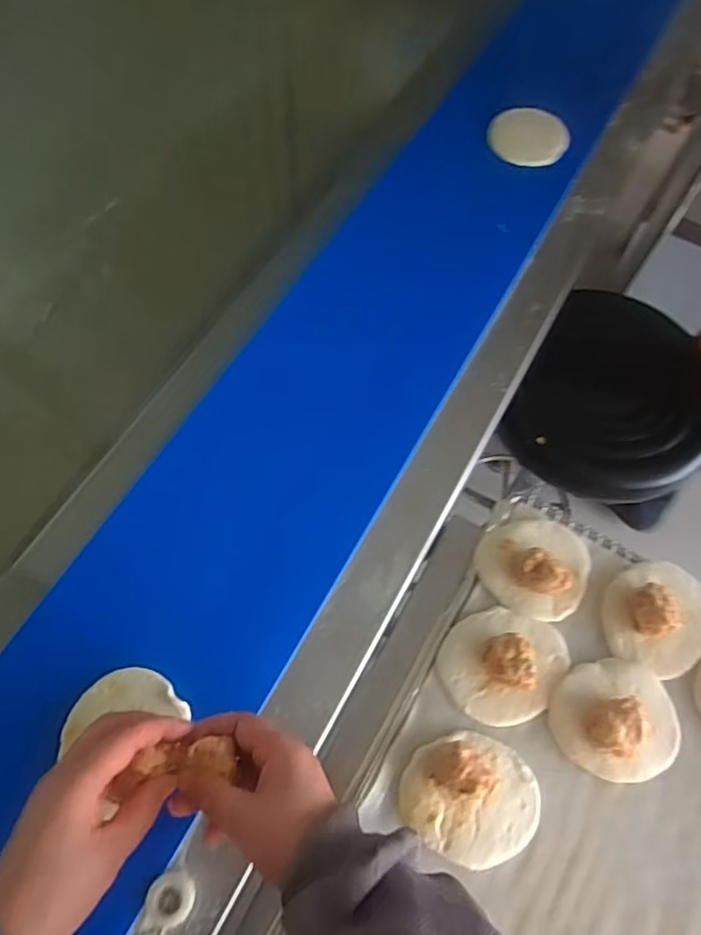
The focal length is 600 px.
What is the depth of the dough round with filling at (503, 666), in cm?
48.9
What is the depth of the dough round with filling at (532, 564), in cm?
52.2
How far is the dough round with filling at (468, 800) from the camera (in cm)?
44.6
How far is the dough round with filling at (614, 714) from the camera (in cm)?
47.2
